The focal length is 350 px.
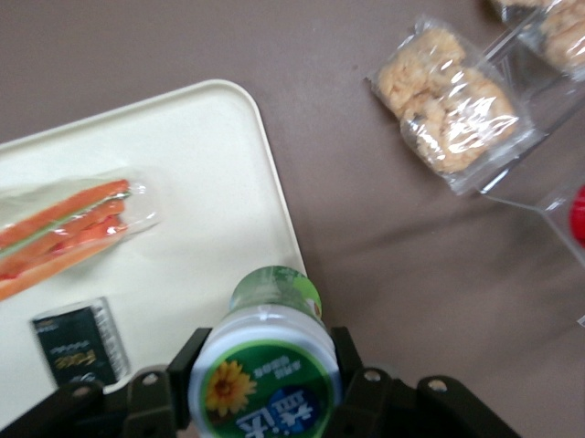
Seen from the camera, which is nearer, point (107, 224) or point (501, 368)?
point (107, 224)

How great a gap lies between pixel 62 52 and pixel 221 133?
14.6 centimetres

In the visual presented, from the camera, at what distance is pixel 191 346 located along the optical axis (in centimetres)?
12.9

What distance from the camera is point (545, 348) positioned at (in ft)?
1.03

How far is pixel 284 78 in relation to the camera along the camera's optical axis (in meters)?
0.28

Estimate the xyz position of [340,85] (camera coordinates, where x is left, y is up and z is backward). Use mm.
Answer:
(-35, 109, -283)

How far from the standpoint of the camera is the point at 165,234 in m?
0.30

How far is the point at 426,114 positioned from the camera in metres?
0.24

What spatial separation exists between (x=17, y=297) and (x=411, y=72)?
0.38 meters

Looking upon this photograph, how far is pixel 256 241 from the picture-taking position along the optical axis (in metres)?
0.30

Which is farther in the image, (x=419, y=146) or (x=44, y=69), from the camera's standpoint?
(x=44, y=69)

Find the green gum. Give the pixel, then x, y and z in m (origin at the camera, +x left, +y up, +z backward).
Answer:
[271, 366], at (0.008, -0.050, -0.119)

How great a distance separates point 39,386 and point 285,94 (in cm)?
34.7

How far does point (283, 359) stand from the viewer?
0.12 metres

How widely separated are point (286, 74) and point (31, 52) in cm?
21.0

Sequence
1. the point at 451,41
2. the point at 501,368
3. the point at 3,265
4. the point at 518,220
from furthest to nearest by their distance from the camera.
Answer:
the point at 501,368 → the point at 518,220 → the point at 451,41 → the point at 3,265

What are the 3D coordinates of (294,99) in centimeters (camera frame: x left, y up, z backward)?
(0.1, 9.8, -28.6)

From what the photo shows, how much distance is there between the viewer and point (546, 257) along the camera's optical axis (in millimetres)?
301
